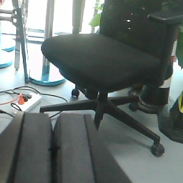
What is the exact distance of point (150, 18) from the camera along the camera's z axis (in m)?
1.113

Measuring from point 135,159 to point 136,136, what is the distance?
0.186 m

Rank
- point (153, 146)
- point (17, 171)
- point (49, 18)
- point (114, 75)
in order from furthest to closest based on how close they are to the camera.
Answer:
point (49, 18) → point (153, 146) → point (114, 75) → point (17, 171)

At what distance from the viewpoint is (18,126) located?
10.2 centimetres

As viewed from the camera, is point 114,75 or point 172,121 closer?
point 114,75

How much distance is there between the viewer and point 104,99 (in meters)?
1.574

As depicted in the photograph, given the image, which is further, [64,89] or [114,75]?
[64,89]

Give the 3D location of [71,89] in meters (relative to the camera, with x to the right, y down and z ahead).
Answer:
(-0.133, -0.010, 1.979)

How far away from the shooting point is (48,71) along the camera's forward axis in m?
2.009

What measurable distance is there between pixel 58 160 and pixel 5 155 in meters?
0.015

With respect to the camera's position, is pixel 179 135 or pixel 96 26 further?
pixel 96 26

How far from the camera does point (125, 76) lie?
1207 mm

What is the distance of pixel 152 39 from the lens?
1.508 metres

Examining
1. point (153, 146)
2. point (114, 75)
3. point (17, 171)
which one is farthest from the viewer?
point (153, 146)

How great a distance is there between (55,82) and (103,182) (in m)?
1.931

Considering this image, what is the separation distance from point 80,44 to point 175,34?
0.426 meters

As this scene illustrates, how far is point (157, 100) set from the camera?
6.263 feet

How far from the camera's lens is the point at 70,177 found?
8.0cm

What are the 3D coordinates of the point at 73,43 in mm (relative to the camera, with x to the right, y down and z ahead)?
(-88, -234, 1433)

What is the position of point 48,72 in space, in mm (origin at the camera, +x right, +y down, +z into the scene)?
(-293, -130, 2016)

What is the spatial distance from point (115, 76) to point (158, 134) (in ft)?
2.081

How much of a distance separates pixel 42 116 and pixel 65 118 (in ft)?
0.034

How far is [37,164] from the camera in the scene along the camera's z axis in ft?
0.278
